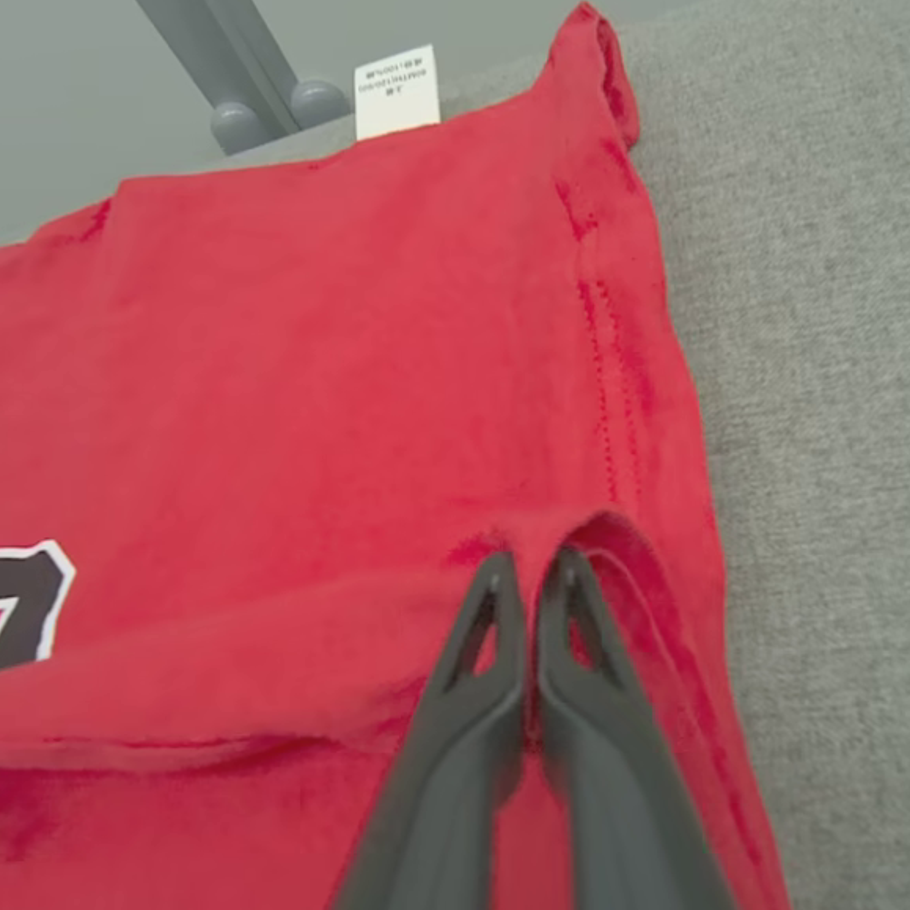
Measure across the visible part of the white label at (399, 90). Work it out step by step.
Real span ~ 2.8 cm
Endpoints: (354, 101), (438, 82)
Apparent span = sqrt((438 - 354)**2 + (101 - 82)**2) = 86 px
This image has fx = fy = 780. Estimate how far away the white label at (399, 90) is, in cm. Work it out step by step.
Distance = focal length * real span / apparent span = 780 * 2.8 / 86 = 25.4 cm
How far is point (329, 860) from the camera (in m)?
0.128
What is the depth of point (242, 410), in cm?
18.7
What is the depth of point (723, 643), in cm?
12.1
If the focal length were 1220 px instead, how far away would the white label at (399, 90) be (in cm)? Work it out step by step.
Distance = focal length * real span / apparent span = 1220 * 2.8 / 86 = 39.7 cm
